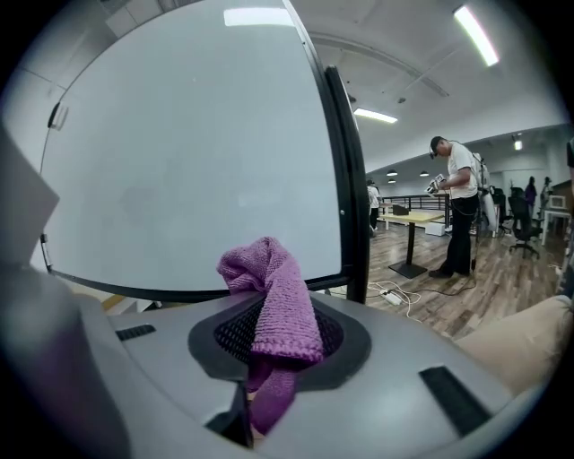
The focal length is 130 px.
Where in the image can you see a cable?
(410, 301)

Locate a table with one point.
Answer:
(413, 220)

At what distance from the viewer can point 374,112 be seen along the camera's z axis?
212.2 cm

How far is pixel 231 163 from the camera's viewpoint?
145mm

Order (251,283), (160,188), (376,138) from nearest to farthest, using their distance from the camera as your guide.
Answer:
(251,283) → (160,188) → (376,138)

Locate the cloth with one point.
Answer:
(274, 301)

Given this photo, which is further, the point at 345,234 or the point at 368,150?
the point at 368,150

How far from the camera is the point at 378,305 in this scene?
0.888 meters

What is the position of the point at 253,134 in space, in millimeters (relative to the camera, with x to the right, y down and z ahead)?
(-39, -111, 144)

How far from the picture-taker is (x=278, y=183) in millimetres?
154

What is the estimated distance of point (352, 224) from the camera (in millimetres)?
168

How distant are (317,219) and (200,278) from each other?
169 millimetres

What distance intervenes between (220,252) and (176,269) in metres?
0.074

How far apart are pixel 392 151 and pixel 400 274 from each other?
13.807 feet

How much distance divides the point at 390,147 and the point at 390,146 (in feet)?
0.106

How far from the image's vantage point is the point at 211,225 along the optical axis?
0.492 ft

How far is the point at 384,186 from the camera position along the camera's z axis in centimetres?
421.9

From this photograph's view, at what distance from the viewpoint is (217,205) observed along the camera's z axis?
5.85 inches

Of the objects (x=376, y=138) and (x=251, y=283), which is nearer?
(x=251, y=283)

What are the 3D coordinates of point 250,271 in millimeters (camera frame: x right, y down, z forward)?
(-28, 38, 105)
